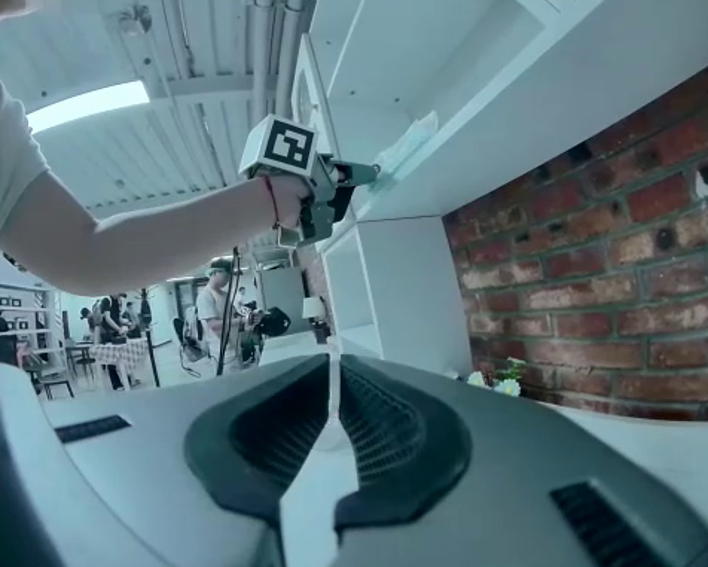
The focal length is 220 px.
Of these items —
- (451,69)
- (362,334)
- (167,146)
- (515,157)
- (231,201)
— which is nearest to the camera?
(231,201)

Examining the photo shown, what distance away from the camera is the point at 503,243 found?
1.482 ft

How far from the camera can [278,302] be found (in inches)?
104.01

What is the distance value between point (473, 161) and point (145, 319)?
3212mm

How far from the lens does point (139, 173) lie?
1.91m

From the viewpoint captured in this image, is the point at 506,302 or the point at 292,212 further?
the point at 506,302

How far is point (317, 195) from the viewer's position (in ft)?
0.83

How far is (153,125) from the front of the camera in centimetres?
136.5

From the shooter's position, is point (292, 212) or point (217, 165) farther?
point (217, 165)

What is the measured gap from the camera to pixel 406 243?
18.18 inches

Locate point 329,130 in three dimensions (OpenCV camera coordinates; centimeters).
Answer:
(-5.1, -33.5, 42.2)

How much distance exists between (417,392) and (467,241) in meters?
0.55

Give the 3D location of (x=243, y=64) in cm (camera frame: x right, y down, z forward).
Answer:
(-86.4, -169.9, 114.7)

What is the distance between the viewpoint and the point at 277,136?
21.1 centimetres

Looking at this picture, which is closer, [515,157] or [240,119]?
[515,157]

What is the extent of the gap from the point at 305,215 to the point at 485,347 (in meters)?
0.56

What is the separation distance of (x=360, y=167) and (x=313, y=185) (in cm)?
8.9

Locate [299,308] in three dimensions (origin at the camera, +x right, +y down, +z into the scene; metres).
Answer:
(-0.657, 0.317, 2.714)

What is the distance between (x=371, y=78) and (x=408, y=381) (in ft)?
1.88

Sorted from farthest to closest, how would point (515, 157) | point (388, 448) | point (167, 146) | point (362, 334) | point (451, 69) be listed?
1. point (167, 146)
2. point (362, 334)
3. point (451, 69)
4. point (515, 157)
5. point (388, 448)

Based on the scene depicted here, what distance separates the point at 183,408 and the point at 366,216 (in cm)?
38.9

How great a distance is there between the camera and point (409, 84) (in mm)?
412

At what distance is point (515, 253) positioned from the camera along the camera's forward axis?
43.2cm
